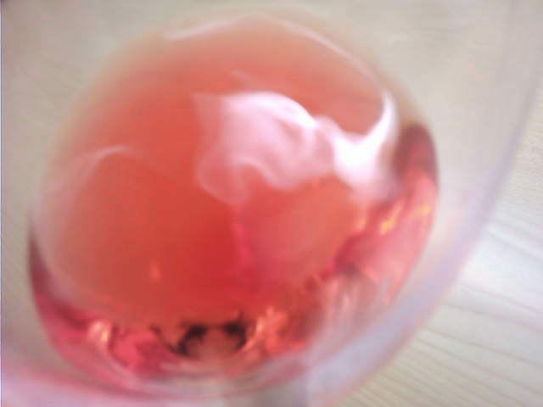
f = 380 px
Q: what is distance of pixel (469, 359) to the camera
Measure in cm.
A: Roughly 18 cm.
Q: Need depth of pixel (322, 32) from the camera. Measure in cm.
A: Looks like 36 cm.
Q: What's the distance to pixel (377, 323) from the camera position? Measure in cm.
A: About 20 cm.
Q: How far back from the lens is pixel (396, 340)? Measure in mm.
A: It's about 198 mm away.
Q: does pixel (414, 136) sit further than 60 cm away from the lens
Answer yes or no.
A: No.
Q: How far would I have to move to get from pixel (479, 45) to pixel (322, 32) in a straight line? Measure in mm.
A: Straight line: 136 mm.
